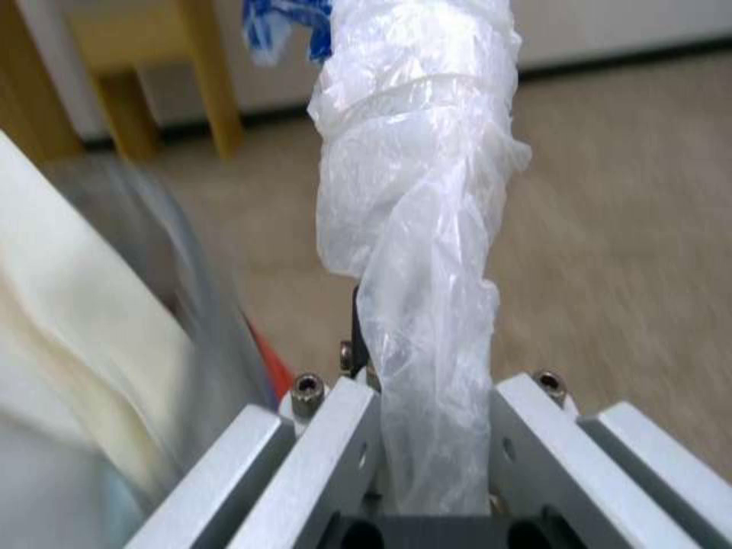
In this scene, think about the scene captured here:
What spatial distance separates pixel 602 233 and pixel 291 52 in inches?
43.78

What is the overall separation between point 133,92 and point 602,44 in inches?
64.85

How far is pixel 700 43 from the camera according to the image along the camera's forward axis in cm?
124.8

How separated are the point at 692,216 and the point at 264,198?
996 millimetres

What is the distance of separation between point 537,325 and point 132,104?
4.636 feet

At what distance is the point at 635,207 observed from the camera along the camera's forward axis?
0.785 metres

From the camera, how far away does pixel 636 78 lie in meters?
1.262

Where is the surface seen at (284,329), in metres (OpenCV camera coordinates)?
(-0.153, 0.074, 0.688)

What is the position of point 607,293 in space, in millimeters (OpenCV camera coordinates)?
(412, 23, 632)

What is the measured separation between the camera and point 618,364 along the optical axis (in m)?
0.540

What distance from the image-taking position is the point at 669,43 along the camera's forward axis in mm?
1253

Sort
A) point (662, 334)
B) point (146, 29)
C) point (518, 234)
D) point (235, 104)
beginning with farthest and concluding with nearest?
point (235, 104) → point (146, 29) → point (518, 234) → point (662, 334)

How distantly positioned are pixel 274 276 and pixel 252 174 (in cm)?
48.0

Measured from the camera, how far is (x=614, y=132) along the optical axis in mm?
1024

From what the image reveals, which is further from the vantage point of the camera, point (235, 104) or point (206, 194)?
point (235, 104)

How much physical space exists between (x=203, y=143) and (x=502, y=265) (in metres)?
1.201

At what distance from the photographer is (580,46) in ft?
4.177

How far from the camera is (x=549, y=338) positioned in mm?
587

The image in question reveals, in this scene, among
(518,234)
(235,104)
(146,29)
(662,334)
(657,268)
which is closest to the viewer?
(662,334)

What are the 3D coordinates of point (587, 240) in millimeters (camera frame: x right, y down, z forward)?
(439, -52, 735)

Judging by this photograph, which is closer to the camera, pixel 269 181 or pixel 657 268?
pixel 657 268

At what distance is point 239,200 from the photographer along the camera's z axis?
1.063 metres
